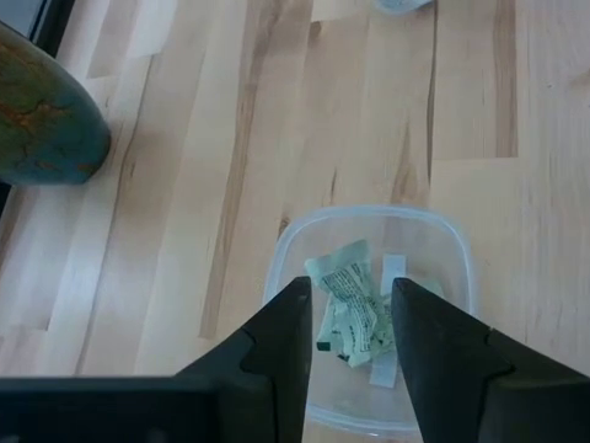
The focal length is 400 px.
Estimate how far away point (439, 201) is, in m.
0.210
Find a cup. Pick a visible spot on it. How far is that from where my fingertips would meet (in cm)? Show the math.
Where the fingertips would meet: at (354, 295), depth ≈ 11.0 cm
Cup: at (14, 129), depth ≈ 23.7 cm
Forward = object depth - fingertip depth = 23.7 - 11.0 = 12.7 cm
Right of the fingertips ≈ -19.3 cm
Down from the fingertips ≈ -7.7 cm
Total distance = √(forward² + right² + down²) = √(12.7² + (-19.3)² + (-7.7)²) = 24.4 cm
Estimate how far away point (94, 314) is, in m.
0.269
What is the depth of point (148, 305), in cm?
25.5
